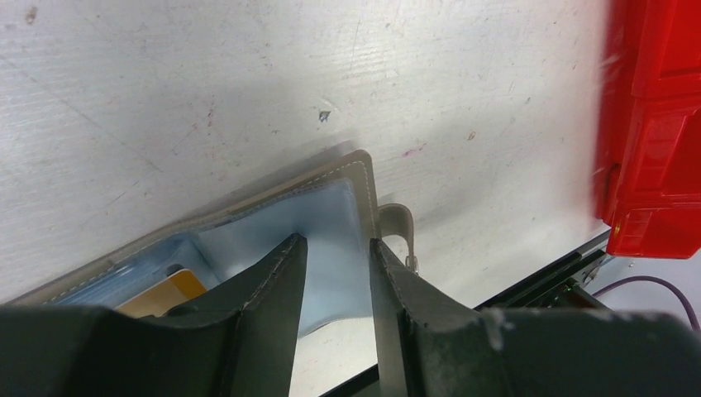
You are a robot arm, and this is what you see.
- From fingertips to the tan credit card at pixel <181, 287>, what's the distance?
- ~6.0 centimetres
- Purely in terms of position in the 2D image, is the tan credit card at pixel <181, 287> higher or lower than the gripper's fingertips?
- lower
